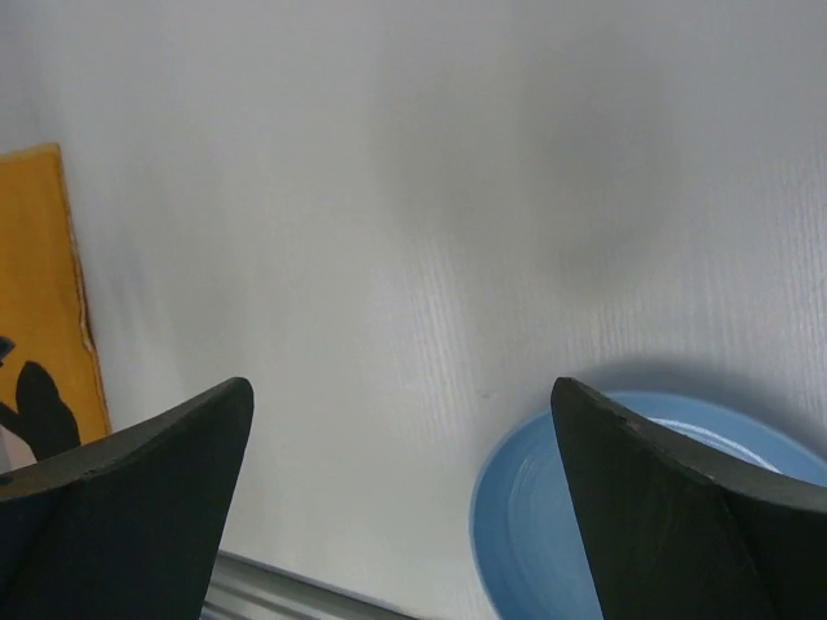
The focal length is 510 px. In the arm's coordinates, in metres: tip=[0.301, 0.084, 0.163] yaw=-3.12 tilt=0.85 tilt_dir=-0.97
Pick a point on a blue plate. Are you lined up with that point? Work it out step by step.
Blue plate: at (530, 554)
Where the gripper would land, going straight down: (547, 307)
Offset right in the image ≈ -0.001 m
Offset up in the image ≈ -0.152 m
Image right, in the arm's axes = (cos(yaw), sin(yaw)) = (cos(-3.12), sin(-3.12)) = (-1.000, -0.022)
Image up, in the arm's axes = (-sin(yaw), cos(yaw)) = (0.022, -1.000)
Move = offset right × image right + offset up × image up = -0.001 × (-1.000, -0.022) + (-0.152) × (0.022, -1.000) = (-0.002, 0.152) m
Target = tip + move = (0.301, 0.084) + (-0.002, 0.152) = (0.299, 0.236) m
Length of the move = √((-0.002)² + 0.152²) = 0.152 m
Lined up (within 0.02 m)? 0.152 ≥ 0.02, so no
